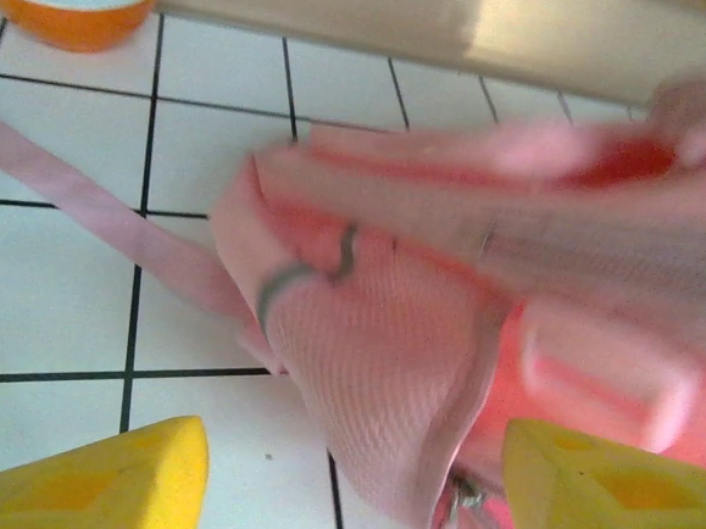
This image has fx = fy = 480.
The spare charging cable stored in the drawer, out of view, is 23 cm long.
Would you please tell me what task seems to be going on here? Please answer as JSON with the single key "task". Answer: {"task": "Handling a soft pink fabric item, possibly a bag, on a white tiled surface"}
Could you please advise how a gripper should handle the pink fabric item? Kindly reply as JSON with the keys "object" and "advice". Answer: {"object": "pink fabric item", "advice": "Pinch a fold of the fabric firmly but gently, move slowly, and keep any loose parts from snagging."}
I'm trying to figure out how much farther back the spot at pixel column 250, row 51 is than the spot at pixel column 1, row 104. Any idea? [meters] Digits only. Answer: 0.100
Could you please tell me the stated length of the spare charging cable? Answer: 23 cm
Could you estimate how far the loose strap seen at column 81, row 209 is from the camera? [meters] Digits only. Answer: 0.274
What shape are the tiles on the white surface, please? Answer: Square or rectangular
